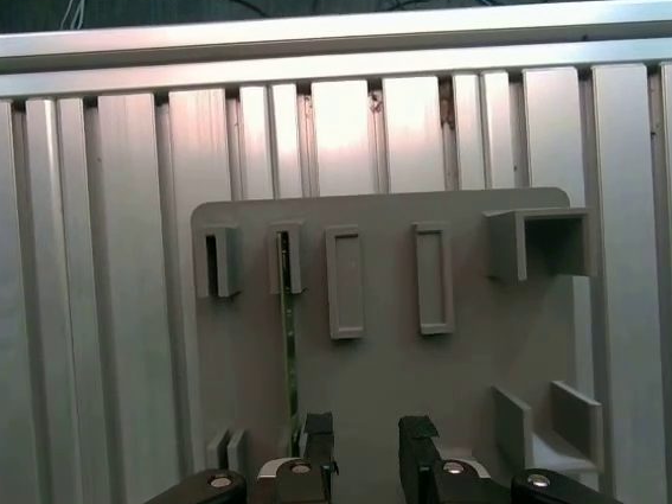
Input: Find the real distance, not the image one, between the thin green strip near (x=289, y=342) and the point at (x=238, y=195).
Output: Straight line: 8.7 centimeters.
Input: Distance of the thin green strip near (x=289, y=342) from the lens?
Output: Close to 24.7 centimeters.
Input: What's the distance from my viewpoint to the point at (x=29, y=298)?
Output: Roughly 26.0 centimeters from the viewpoint.
